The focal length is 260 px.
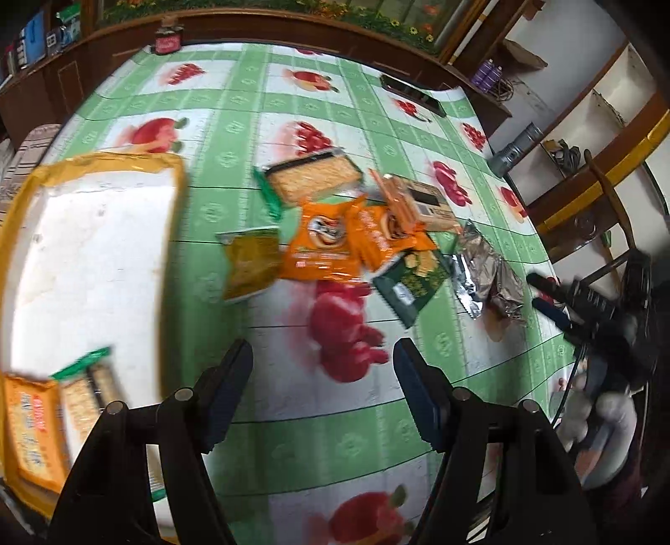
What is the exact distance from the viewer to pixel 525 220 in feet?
1.250

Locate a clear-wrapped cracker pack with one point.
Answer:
[314, 176]

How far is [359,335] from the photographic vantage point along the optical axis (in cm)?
19.7

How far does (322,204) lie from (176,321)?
0.158 meters

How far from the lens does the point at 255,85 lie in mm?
295

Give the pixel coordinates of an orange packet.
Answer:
[33, 432]

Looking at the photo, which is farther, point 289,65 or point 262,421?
point 289,65

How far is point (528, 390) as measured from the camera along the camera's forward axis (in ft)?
0.768

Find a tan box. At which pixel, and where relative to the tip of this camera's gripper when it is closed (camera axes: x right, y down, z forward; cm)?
(423,201), offset (9.8, -10.6, 9.9)

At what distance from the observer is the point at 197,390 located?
7.5cm

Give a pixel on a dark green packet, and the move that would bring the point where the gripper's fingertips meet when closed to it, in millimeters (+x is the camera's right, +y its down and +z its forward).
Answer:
(412, 276), offset (82, -33, 94)

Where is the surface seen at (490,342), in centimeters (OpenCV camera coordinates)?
(19.1, 7.6, 24.0)

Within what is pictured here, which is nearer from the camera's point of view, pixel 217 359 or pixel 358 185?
pixel 217 359

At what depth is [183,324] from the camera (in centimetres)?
15.9

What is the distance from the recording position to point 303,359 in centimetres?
17.7

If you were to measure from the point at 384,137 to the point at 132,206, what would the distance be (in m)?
0.323

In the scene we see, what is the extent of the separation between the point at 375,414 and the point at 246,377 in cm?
12.2

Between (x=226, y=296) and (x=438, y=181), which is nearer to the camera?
(x=226, y=296)

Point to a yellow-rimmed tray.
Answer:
[25, 201]

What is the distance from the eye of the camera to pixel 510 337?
254 mm

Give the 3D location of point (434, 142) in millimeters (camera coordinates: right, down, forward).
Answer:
(192, -227, 372)

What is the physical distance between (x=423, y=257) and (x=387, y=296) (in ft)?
0.197

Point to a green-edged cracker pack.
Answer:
(88, 385)
